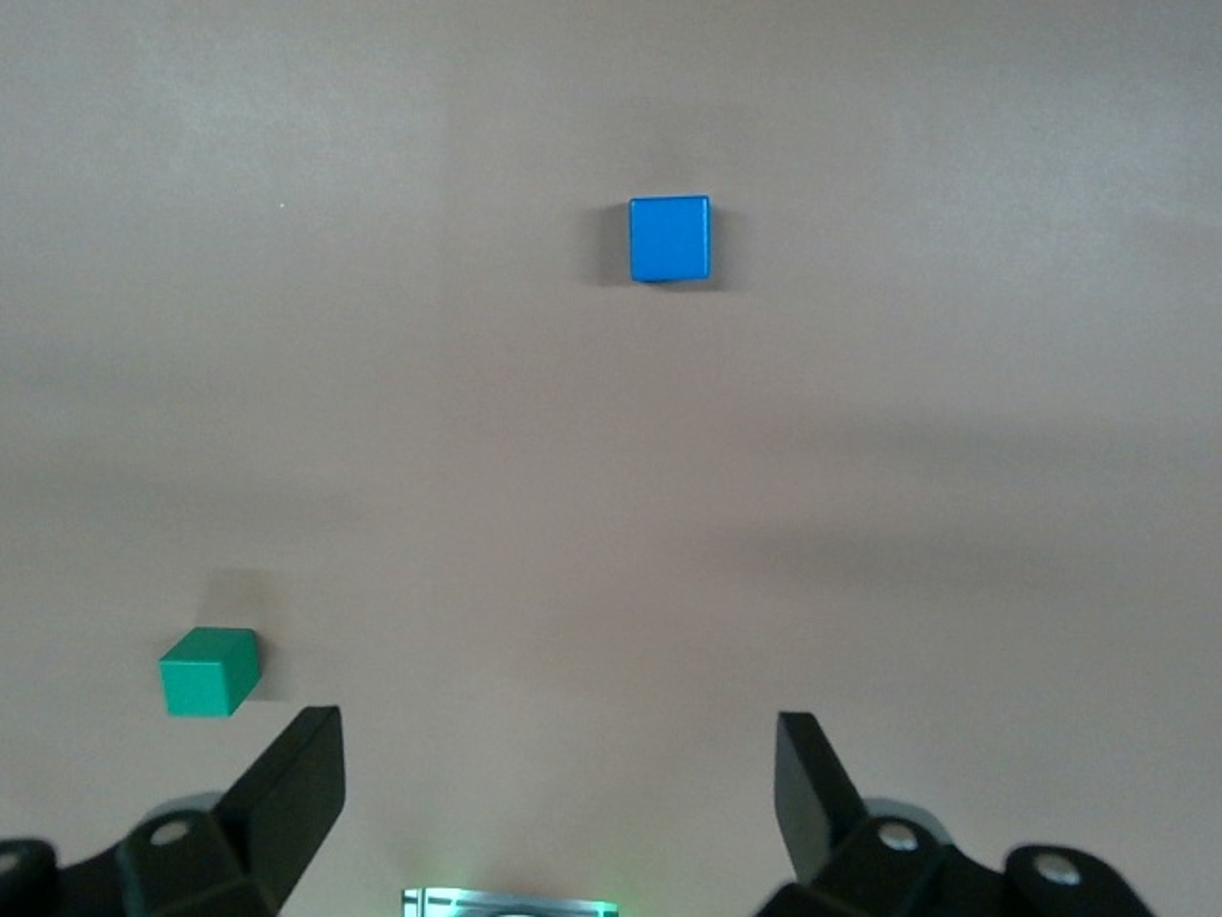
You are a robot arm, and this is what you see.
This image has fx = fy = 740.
If this image were shown on a transparent display and viewed from its back, is the blue block @ 669,228 to the left or right of the green cube @ 210,673?
left
Suppose someone exchanges the positions of the blue block @ 669,228 and the green cube @ 210,673; where would the blue block @ 669,228 sit relative to the green cube @ 210,673 in the photo, right or left?
left
In top-left-origin pixel coordinates, would checking whether the y of the blue block @ 669,228 is below the y of the green cube @ 210,673 numerically return true?
yes
